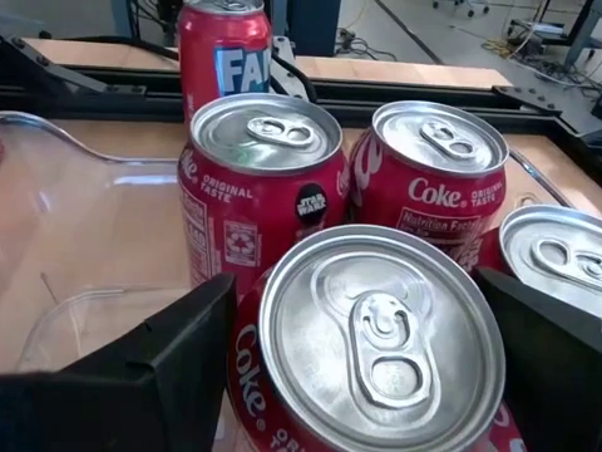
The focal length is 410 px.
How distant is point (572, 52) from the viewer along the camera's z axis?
3355 mm

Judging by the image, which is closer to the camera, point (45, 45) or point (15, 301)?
point (15, 301)

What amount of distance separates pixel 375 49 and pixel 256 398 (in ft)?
11.483

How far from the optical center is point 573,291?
10.3 cm

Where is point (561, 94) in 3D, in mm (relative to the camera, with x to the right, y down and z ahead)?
(1916, -966, 2891)

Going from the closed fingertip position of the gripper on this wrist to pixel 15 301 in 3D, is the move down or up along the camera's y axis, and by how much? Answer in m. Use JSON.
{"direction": "down", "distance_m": 0.023}

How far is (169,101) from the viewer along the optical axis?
0.379 m

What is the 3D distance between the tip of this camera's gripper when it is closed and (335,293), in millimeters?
23

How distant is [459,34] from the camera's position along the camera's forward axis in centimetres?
375.6

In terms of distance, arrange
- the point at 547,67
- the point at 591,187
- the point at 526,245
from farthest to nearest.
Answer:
the point at 547,67 > the point at 591,187 > the point at 526,245

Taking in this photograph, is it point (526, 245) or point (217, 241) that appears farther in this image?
point (217, 241)

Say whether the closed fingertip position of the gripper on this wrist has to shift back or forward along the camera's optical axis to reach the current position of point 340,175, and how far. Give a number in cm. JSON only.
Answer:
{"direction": "forward", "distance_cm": 3.9}

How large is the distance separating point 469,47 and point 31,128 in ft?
12.832

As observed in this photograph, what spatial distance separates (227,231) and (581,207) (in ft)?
1.141

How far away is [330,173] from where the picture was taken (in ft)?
0.460

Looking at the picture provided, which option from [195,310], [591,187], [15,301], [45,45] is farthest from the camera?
[45,45]

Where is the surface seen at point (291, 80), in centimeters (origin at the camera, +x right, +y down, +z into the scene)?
(-0.9, -14.9, 42.2)

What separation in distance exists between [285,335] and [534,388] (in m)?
0.050

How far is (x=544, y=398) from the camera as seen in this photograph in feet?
0.244

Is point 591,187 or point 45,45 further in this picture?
point 45,45

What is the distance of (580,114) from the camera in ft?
8.727

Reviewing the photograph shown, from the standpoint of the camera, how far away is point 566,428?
69mm

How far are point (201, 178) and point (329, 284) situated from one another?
65 millimetres

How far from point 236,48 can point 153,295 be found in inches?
6.47

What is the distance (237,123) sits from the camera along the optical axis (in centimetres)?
14.5

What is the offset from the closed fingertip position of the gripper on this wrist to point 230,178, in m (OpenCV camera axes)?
(-0.039, -0.034, 0.021)

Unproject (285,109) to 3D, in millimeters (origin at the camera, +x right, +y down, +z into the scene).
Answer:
(-6, -44, 155)
